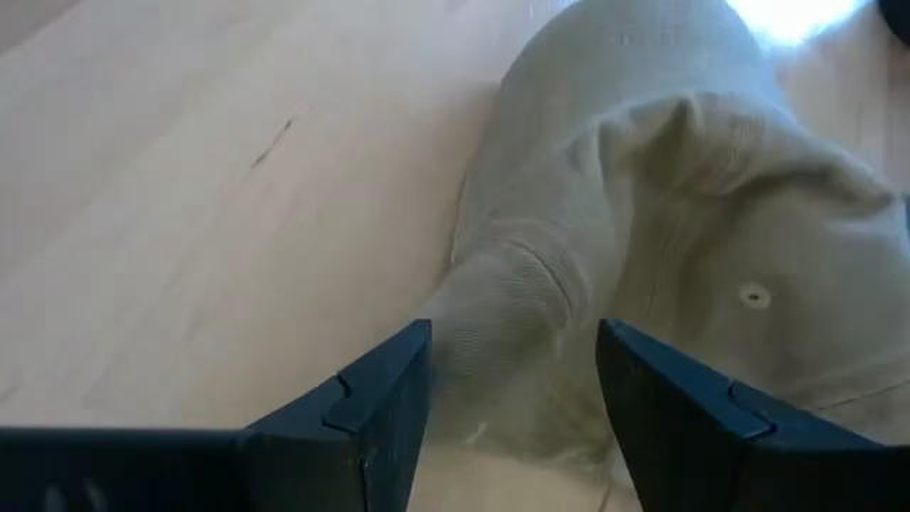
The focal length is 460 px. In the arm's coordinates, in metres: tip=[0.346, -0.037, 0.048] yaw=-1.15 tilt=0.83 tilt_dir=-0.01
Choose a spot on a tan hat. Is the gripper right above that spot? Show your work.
Tan hat: pixel (668, 214)
Spot straight below the gripper: (493, 343)
Offset right in the picture ~ 0.059 m
Offset up in the picture ~ 0.045 m
Picture right, in the arm's axes = (cos(yaw), sin(yaw)) = (cos(-1.15), sin(-1.15)) = (0.408, -0.913)
Picture up, in the arm's axes = (-sin(yaw), cos(yaw)) = (0.913, 0.408)
Move = offset right * picture right + offset up * picture up = 0.059 * (0.408, -0.913) + 0.045 * (0.913, 0.408) = (0.065, -0.036) m
Goal = tip + move = (0.346, -0.037) + (0.065, -0.036) = (0.411, -0.073) m
Length of the move = sqrt(0.065**2 + (-0.036)**2) = 0.074 m
Lined up (within 0.02 m)? 0.074 >= 0.02, so no
